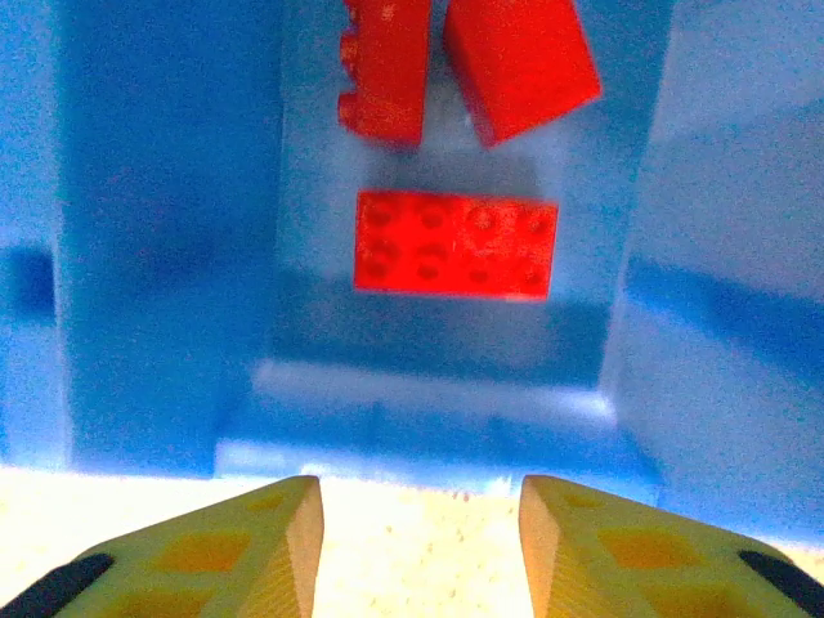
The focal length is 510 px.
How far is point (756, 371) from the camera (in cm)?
11.2
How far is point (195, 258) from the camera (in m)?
0.12
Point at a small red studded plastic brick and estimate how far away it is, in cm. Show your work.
Position in the image: (421, 243)
Endpoints: (355, 239), (552, 251)
Size in the image = sqrt((552 - 355)^2 + (251 - 239)^2) = 197 px
Real size ≈ 6.3 cm
Depth = focal length * real size / size in the image = 510 * 6.3 / 197 = 16.3 cm
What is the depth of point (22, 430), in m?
0.08
